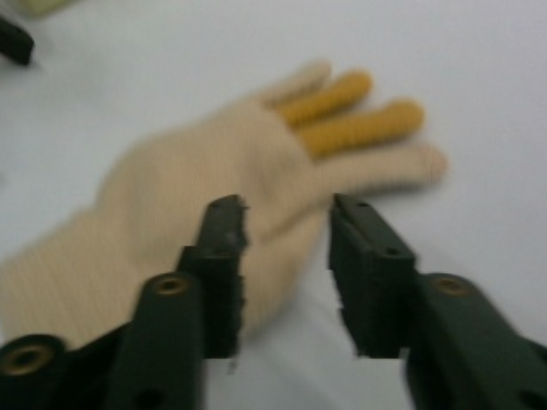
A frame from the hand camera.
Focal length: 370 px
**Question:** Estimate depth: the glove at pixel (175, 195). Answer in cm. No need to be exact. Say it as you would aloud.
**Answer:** Fifteen centimetres.

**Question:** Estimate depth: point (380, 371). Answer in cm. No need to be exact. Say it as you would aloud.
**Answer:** Thirteen centimetres.

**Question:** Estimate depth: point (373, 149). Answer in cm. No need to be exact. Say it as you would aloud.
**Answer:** Seventeen centimetres.

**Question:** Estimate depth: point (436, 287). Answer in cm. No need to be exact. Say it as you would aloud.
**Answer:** Seven centimetres.

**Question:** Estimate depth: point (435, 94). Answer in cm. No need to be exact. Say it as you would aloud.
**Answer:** Twenty centimetres.

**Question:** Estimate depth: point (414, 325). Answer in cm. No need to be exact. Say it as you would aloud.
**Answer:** Seven centimetres.

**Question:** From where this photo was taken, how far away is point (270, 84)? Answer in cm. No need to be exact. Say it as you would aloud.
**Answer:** Twenty-one centimetres.

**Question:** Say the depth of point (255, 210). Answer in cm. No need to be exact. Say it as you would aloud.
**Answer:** Fourteen centimetres.

